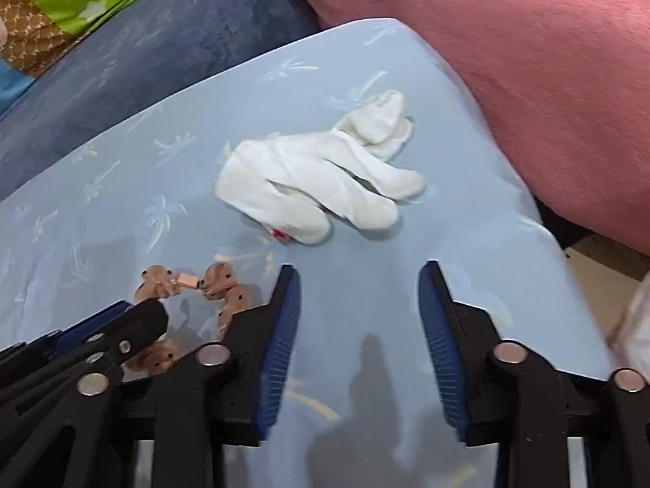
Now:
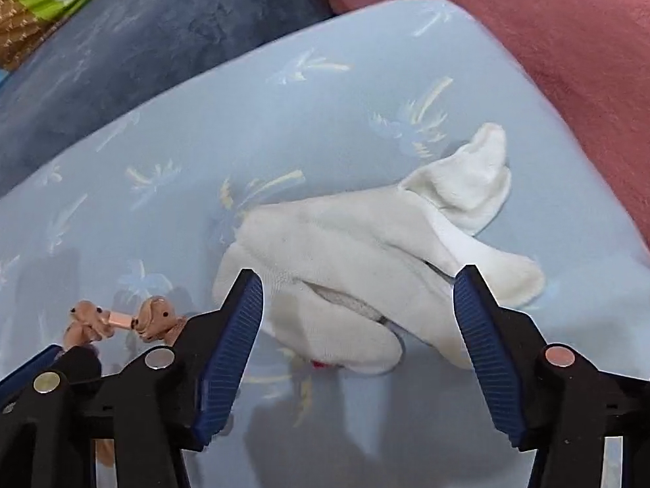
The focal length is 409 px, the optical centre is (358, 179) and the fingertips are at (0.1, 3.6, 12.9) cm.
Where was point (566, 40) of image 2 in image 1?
[488, 45]
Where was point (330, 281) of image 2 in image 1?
[286, 181]
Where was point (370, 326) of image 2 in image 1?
[311, 210]
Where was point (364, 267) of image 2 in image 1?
[307, 172]
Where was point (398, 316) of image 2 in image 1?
[327, 201]
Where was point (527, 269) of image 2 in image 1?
[413, 177]
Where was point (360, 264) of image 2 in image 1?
[305, 170]
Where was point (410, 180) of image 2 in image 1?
[341, 124]
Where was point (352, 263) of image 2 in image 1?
[301, 170]
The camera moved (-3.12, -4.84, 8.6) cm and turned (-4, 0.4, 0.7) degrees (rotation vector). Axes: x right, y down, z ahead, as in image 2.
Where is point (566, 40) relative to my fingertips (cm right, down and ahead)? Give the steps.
Match in image 1: (488, 45)
Lens distortion: too large to triangulate
Depth ≈ 23.9 cm
Right of the camera ≈ 14.1 cm
Down from the camera ≈ -9.4 cm
From the fingertips = (right, down, depth) - fingertips = (14.1, -9.4, 23.9) - (0.1, 3.6, 12.9) = (14.0, -13.0, 11.0) cm
Would closing now pinch that exact spot? no
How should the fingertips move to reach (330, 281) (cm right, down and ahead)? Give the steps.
Match in image 1: (286, 181)
Lens distortion: small
Without the rotation = (286, 181) rotated by (4, -0.4, -0.7) degrees = (283, 153)
Parallax in y = 153 - 281 = -128 px
Pixels from centre = 153 - 179 = -26 px
Depth = (focal length · move down - pixels from centre · move ahead) / parallax = (409 · (-4.84) - (-26) · 8.6) / (-128) = (-1979.56 - (-223.6)) / (-128) = -1755.96 / (-128) = 13.7 cm
Right of the camera = (x - centre x) · depth / focal length = (330 - 358) · 13.7 / 409 = -0.9 cm
Down from the camera = (y - centre y) · depth / focal length = (281 - 179) · 13.7 / 409 = 3.4 cm
From the fingertips = (right, down, depth) - fingertips = (-0.9, 3.4, 13.7) - (0.1, 3.6, 12.9) = (-1.0, -0.2, 0.8) cm
Would closing now pinch that exact spot? maybe
